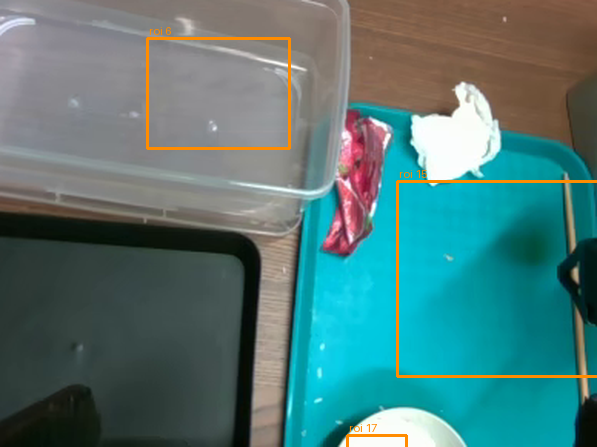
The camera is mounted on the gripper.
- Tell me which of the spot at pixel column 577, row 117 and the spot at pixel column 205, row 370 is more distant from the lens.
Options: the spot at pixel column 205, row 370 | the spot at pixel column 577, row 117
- the spot at pixel column 577, row 117
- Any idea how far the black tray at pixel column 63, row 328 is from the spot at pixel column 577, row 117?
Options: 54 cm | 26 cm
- 54 cm
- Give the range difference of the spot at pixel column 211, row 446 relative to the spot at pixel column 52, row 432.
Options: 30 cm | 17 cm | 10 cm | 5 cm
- 30 cm
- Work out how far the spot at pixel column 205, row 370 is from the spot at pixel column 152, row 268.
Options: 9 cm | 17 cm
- 9 cm
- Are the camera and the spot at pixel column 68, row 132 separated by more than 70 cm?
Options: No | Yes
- No
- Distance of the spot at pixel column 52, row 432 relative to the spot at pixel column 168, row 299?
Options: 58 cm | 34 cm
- 34 cm
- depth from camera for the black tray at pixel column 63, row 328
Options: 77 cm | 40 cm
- 40 cm
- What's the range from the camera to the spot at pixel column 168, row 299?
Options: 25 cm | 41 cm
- 41 cm
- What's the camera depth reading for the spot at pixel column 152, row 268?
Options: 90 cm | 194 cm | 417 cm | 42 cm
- 42 cm
